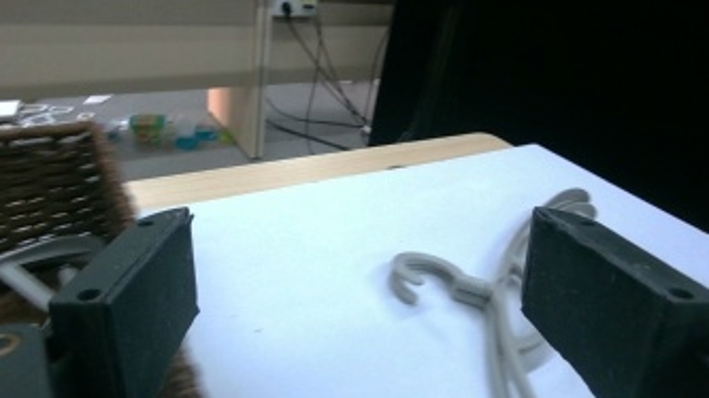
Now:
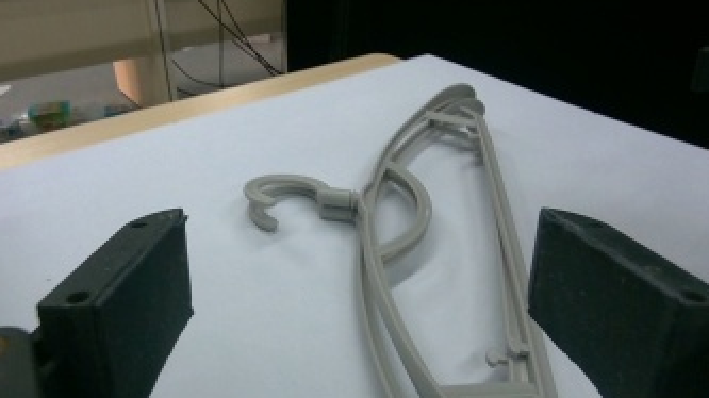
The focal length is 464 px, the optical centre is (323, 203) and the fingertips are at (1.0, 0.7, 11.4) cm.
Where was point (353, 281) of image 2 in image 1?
[487, 365]
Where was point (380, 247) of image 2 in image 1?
[516, 340]
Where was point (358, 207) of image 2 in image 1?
[492, 297]
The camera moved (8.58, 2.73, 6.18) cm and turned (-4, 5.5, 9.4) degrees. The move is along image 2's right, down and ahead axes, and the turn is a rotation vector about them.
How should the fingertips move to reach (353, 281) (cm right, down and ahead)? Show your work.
In image 1: (487, 365)
Lens distortion: small
Corrected for the turn = (487, 365) rotated by (4, -5.5, -9.4) degrees = (456, 302)
Parallax in x = 456 − 353 = 103 px
Pixels from centre = 456 − 323 = 133 px
Depth = (focal length × move right − pixels from centre × move ahead) ÷ parallax = (464 × 8.58 − 133 × 6.18) ÷ 103 = (3981.12 − 821.94) ÷ 103 = 3159.18 ÷ 103 = 30.7 cm
Right of the camera = (x − centre x) × depth ÷ focal length = (353 − 323) × 30.7 ÷ 464 = 2.0 cm
Down from the camera = (y − centre y) × depth ÷ focal length = (281 − 203) × 30.7 ÷ 464 = 5.2 cm
Offset = (right, down, depth) − fingertips = (2.0, 5.2, 30.7) − (1.0, 0.7, 11.4) = (1.0, 4.5, 19.3) cm
Between the fingers? no
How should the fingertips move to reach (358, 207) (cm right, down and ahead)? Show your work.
In image 1: (492, 297)
Lens distortion: small
Corrected for the turn = (492, 297) rotated by (4, -5.5, -9.4) degrees = (452, 237)
Parallax in x = 452 − 358 = 94 px
Pixels from centre = 452 − 323 = 129 px
Depth = (focal length × move right − pixels from centre × move ahead) ÷ parallax = (464 × 8.58 − 129 × 6.18) ÷ 94 = (3981.12 − 797.22) ÷ 94 = 3183.9 ÷ 94 = 33.9 cm
Right of the camera = (x − centre x) × depth ÷ focal length = (358 − 323) × 33.9 ÷ 464 = 2.6 cm
Down from the camera = (y − centre y) × depth ÷ focal length = (207 − 203) × 33.9 ÷ 464 = 0.3 cm
Offset = (right, down, depth) − fingertips = (2.6, 0.3, 33.9) − (1.0, 0.7, 11.4) = (1.6, -0.4, 22.5) cm
Between the fingers? no
